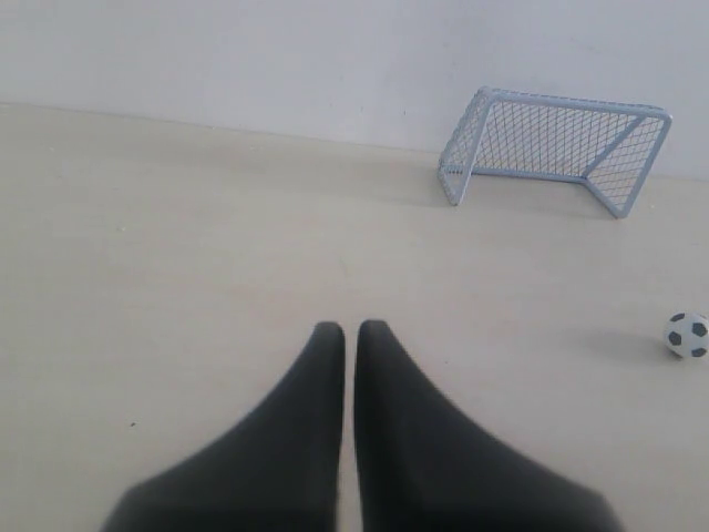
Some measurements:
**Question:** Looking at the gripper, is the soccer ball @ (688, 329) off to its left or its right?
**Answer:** Right, no doubt.

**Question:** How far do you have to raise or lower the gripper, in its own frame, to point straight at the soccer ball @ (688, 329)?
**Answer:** You'd move 13.0 centimeters down.

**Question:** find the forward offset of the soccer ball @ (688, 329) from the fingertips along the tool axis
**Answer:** It's 25.5 centimeters.

